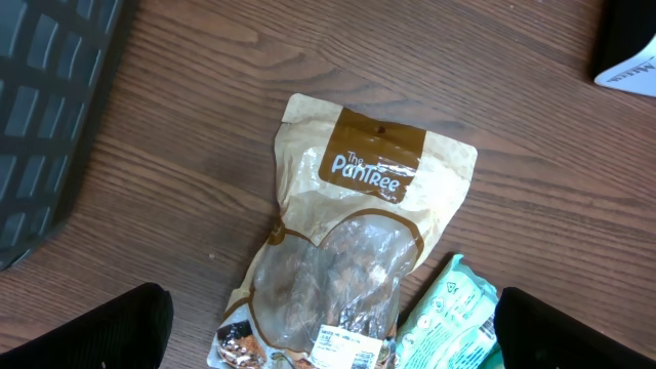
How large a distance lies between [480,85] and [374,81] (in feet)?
0.302

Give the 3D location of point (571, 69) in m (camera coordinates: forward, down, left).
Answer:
(0.290, -0.102, -0.213)

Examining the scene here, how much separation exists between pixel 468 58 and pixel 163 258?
305 millimetres

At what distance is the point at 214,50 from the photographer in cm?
26.5

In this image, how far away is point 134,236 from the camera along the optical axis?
0.880 feet

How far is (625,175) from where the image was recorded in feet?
0.983

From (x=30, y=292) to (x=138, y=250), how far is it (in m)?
0.091

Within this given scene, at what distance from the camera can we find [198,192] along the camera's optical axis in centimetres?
27.0

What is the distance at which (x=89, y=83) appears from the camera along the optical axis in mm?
216

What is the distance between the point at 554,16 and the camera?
11.27 inches

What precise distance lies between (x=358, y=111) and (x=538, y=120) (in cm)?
16.0

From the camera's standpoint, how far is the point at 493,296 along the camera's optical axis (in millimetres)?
276

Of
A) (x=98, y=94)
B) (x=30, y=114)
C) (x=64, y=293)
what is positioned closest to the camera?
(x=30, y=114)

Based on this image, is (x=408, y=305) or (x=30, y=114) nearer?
(x=30, y=114)

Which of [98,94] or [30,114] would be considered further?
[98,94]

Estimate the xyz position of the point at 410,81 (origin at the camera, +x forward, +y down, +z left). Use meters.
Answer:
(0.279, -0.087, -0.068)

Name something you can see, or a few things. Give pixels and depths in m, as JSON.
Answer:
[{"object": "white barcode label", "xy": [343, 346], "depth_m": 0.248}, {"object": "pouch", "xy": [349, 226], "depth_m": 0.245}]

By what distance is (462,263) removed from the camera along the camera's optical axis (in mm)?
292
